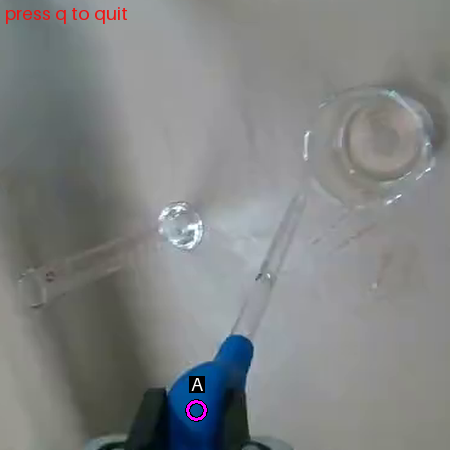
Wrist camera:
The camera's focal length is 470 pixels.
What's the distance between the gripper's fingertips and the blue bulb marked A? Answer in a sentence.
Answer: Distance is 0.6 in.
